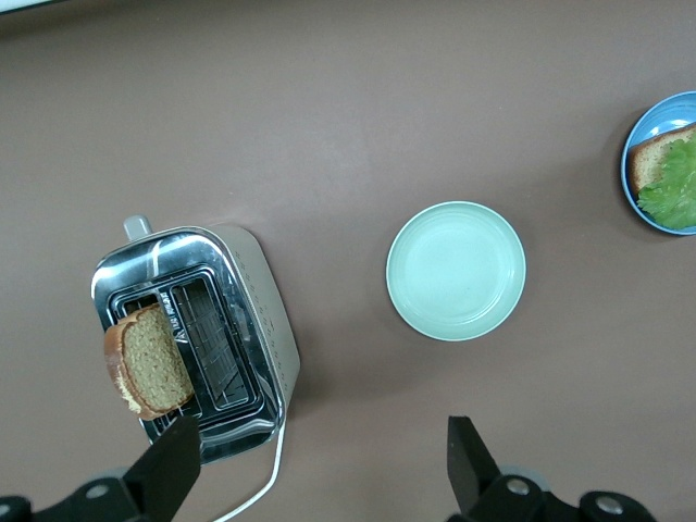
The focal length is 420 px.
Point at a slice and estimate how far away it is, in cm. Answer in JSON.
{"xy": [146, 367], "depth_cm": 40.7}
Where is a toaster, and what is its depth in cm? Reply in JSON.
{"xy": [209, 276], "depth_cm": 42.7}
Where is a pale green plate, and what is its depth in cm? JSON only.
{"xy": [455, 261], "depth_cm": 60.9}
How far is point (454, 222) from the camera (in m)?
0.601
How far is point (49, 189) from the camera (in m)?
0.590
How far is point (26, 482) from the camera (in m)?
0.633
